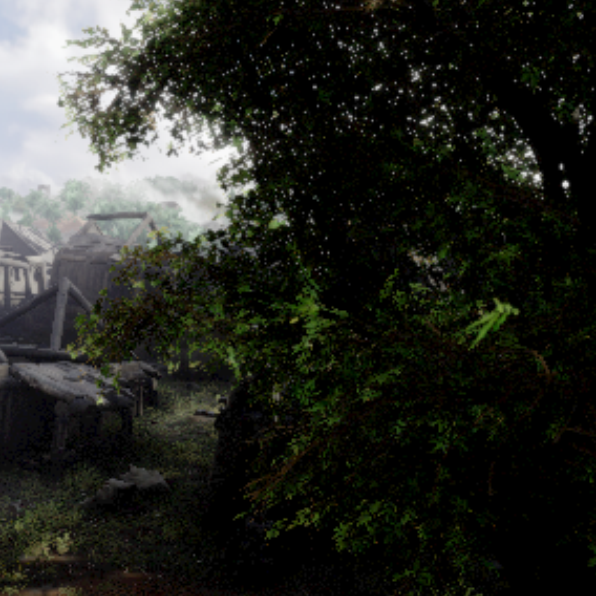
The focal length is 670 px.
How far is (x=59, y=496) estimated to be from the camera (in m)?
16.3

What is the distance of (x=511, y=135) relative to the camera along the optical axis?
25.1 feet

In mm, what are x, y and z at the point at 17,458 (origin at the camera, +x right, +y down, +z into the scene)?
(-9145, 5220, 20440)

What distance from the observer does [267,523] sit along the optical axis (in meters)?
14.4

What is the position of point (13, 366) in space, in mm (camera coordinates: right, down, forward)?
(-9272, 2184, 20681)

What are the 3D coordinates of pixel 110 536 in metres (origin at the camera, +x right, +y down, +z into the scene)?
(-4.57, 5.82, 15.43)

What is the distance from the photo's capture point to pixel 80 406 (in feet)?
68.3

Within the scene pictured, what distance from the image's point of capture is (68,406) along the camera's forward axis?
66.2 ft

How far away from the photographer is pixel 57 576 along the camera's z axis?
12809mm

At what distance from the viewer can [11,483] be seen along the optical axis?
18175 mm

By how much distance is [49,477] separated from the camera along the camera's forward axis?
19.2 m

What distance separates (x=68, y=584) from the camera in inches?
493
